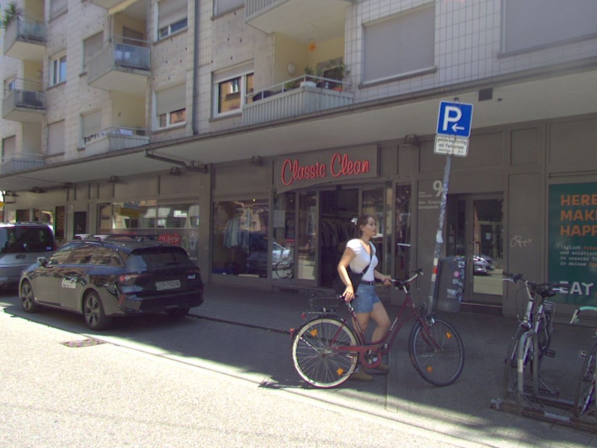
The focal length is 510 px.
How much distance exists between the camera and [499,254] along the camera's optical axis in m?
11.8

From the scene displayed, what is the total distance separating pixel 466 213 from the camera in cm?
992

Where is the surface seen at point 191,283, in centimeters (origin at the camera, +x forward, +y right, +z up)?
(842, -177, -95)

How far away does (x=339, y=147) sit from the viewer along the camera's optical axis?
1152cm

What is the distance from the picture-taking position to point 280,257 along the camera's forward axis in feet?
42.5

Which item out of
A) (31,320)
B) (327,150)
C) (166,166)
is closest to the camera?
(31,320)

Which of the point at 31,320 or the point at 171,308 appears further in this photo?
the point at 31,320

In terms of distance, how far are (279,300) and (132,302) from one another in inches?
172

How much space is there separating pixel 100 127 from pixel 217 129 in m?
6.77

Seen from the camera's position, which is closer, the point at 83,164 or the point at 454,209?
the point at 454,209

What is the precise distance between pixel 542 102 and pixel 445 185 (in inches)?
96.4

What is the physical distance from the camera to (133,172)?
16.7m

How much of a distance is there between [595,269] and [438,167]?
3269 mm

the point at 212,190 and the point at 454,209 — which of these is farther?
the point at 212,190

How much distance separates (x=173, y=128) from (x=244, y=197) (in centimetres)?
365

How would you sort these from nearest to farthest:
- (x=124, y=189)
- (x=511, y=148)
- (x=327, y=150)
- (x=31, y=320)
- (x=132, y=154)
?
(x=511, y=148) < (x=31, y=320) < (x=327, y=150) < (x=132, y=154) < (x=124, y=189)

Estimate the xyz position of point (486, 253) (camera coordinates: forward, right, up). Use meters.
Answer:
(9.69, 3.61, -0.54)

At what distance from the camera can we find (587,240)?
320 inches

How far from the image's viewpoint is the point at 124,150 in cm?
1569

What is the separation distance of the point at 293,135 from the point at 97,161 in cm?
739

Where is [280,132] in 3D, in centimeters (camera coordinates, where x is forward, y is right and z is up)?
(1055, -36, 184)

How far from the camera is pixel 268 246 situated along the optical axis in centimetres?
1328

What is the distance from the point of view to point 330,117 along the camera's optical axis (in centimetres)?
941
